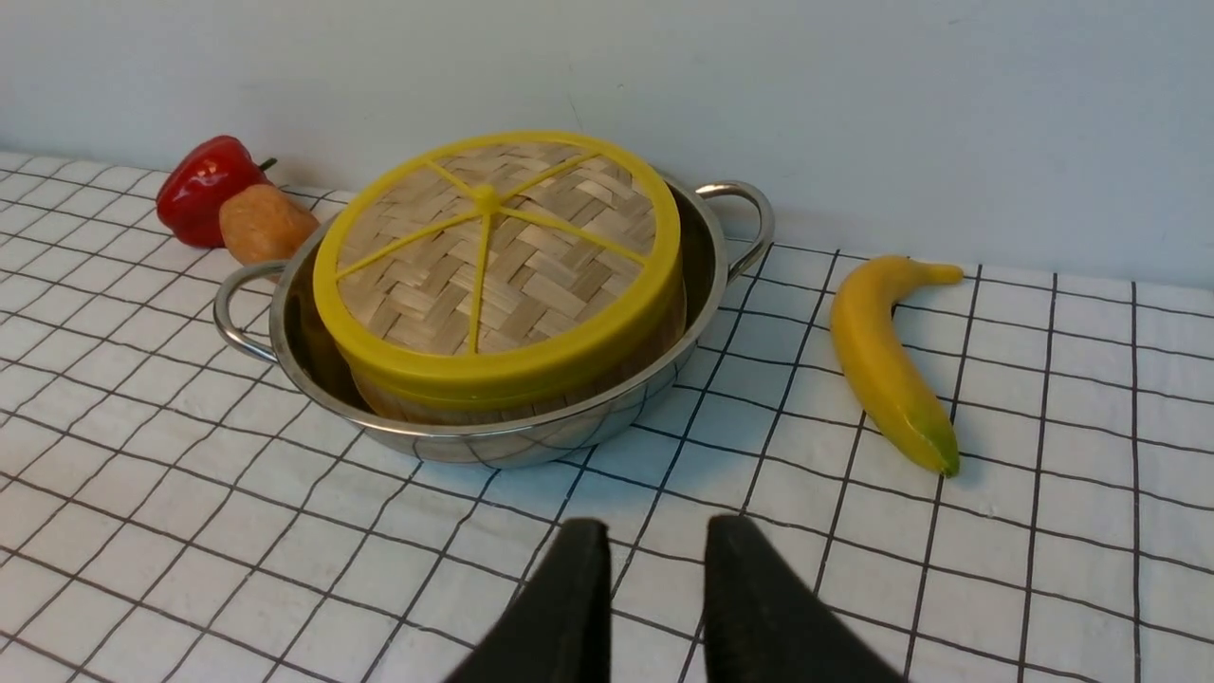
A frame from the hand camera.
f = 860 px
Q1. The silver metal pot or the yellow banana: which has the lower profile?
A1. yellow banana

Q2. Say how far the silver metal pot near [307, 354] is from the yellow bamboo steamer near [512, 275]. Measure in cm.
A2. 13.4

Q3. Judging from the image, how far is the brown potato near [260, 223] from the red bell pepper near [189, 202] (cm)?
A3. 8.6

